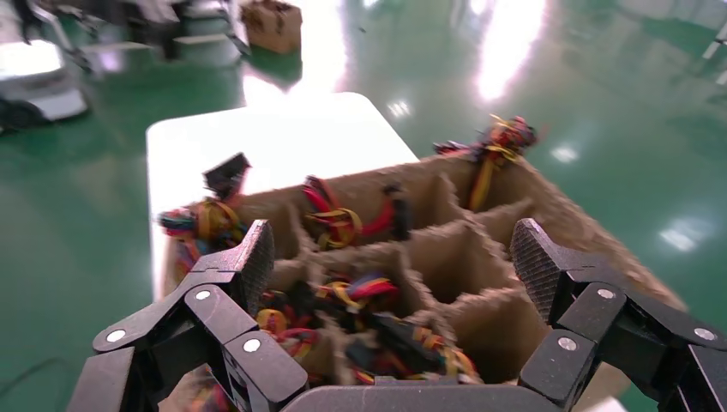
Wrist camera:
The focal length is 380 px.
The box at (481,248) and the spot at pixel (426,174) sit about 10.6 centimeters from each other.
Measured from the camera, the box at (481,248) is 39.4 centimeters away.
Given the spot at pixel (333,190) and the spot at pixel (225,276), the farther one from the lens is the spot at pixel (333,190).
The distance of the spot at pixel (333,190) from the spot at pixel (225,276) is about 29.2 centimeters.
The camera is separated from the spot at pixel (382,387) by 6.6 centimeters.
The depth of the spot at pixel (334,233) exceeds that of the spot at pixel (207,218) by 5.6 centimeters.
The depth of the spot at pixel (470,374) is 29.3 centimeters.
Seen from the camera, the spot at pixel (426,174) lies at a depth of 43.7 centimeters.
